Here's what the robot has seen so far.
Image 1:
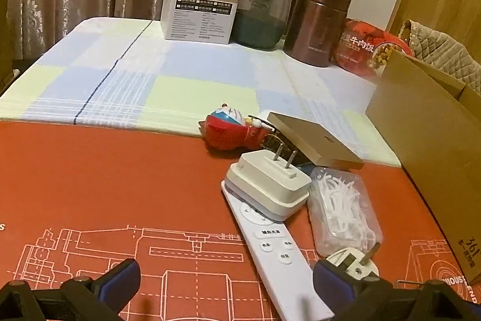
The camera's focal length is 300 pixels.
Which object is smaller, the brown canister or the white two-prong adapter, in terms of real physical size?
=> the white two-prong adapter
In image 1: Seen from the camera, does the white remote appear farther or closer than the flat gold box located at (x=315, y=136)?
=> closer
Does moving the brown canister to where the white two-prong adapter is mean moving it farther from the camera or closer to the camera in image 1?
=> closer
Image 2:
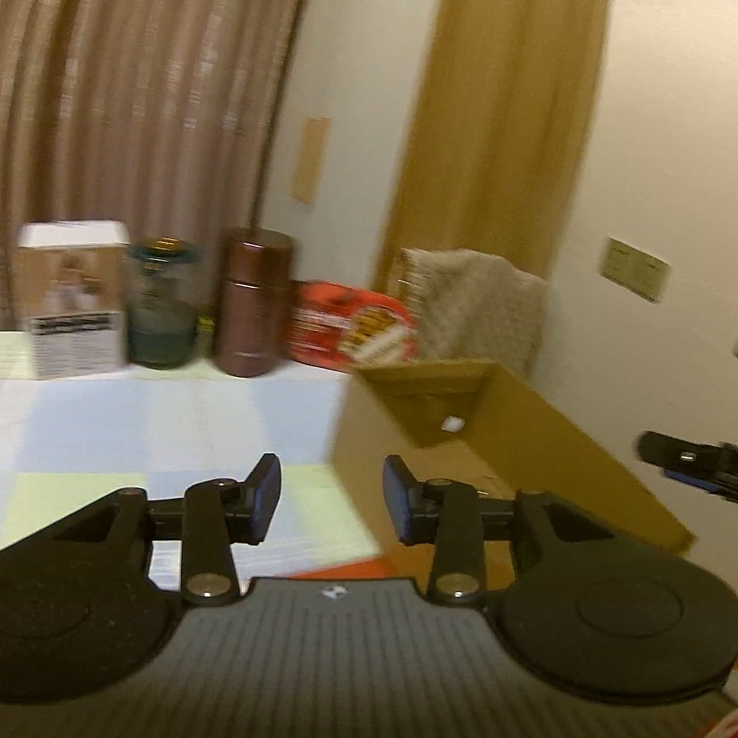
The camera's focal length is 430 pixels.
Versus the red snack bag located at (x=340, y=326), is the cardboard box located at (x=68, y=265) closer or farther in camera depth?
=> closer
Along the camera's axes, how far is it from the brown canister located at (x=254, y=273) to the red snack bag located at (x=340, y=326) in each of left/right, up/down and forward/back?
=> right: 11.2 cm; down: 6.3 cm; forward: 10.7 cm
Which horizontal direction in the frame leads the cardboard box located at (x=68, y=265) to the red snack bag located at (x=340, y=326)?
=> right
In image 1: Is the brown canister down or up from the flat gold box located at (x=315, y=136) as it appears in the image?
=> up
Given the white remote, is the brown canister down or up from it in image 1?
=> up
